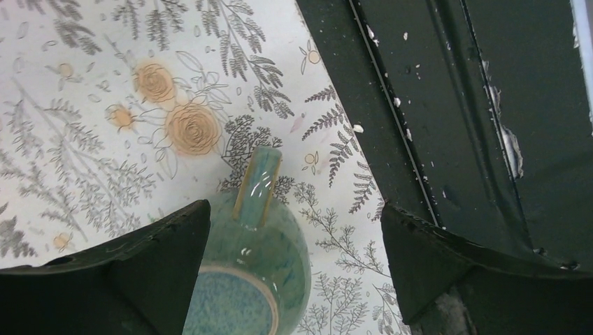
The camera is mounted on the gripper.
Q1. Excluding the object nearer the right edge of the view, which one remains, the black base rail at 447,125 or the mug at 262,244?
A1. The mug.

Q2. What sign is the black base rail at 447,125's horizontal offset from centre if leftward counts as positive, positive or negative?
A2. Negative.

